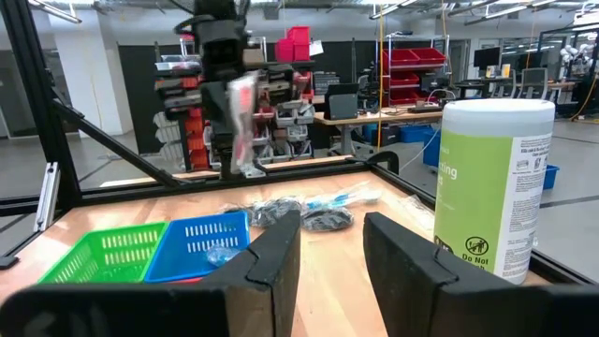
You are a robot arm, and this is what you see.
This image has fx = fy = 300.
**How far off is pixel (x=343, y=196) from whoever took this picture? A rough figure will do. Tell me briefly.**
Maybe 25 in.

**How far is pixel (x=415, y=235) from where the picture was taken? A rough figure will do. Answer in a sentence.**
The camera is 3 in from pixel (x=415, y=235).

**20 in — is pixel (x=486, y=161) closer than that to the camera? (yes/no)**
Yes

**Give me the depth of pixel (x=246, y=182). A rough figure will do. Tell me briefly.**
Roughly 29 in from the viewpoint.

